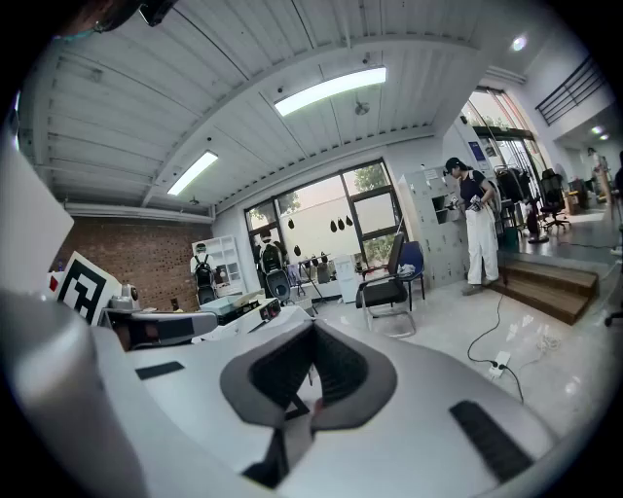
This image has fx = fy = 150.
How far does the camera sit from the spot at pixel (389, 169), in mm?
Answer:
2578 millimeters
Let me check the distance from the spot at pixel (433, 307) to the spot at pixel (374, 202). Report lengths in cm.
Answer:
226.4 centimeters
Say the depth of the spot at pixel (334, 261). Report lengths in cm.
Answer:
257.1 centimeters
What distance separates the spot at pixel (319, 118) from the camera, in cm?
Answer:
182.9 centimeters
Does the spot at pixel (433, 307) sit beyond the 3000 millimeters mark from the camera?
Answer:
no
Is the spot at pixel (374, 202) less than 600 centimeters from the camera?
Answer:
yes
